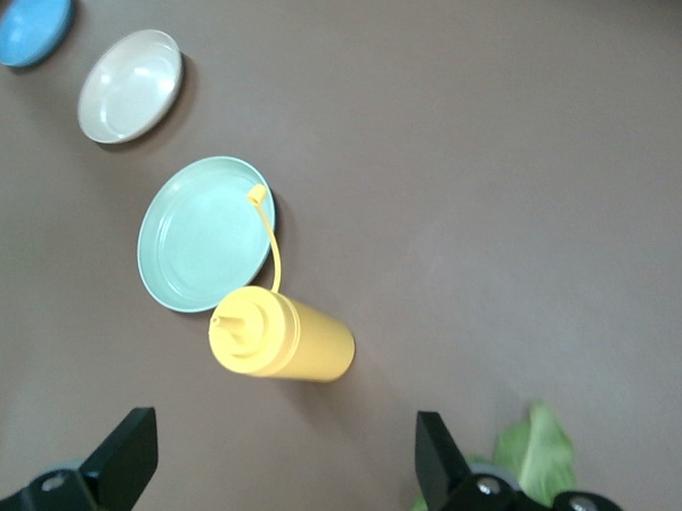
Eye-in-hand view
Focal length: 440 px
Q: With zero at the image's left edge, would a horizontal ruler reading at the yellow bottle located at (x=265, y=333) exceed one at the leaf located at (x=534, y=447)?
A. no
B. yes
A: A. no
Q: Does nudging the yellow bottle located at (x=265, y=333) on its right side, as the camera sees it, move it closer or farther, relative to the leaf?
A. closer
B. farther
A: B. farther
